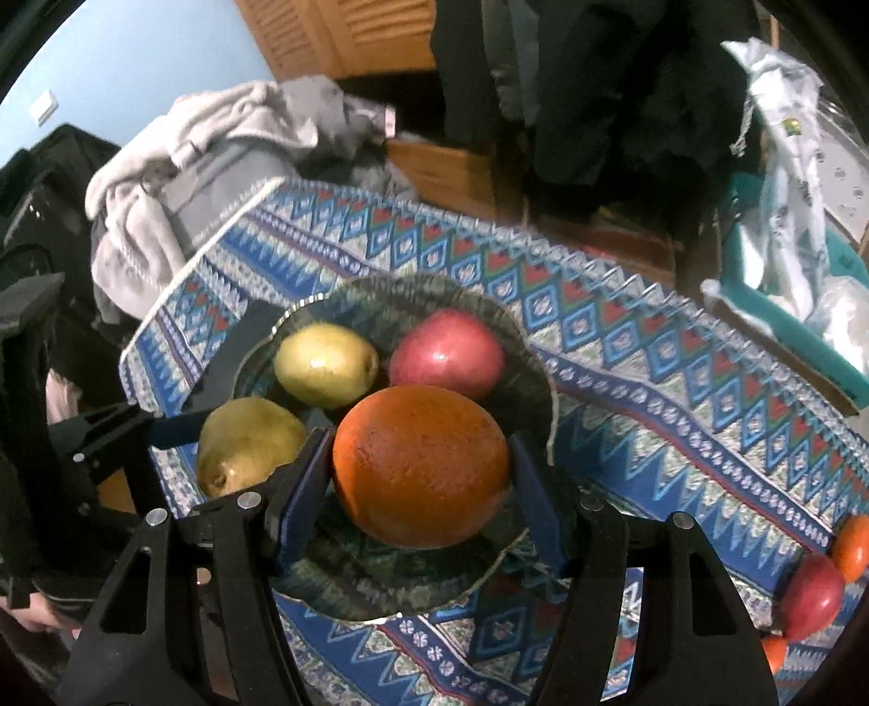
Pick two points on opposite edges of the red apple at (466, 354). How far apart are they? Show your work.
True size ≈ 6.4 cm
Endpoints: (400, 342), (505, 362)
Size in the image = √((505 − 400)² + (362 − 342)²) = 107 px
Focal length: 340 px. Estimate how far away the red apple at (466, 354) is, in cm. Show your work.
Distance from the camera = focal length × true size / size in the image = 340 × 6.4 / 107 = 20.3 cm
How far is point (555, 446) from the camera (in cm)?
19.6
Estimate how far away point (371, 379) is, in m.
0.238
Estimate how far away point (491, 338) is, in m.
0.195
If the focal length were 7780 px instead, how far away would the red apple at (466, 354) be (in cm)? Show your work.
Distance from the camera = focal length × true size / size in the image = 7780 × 6.4 / 107 = 465.3 cm
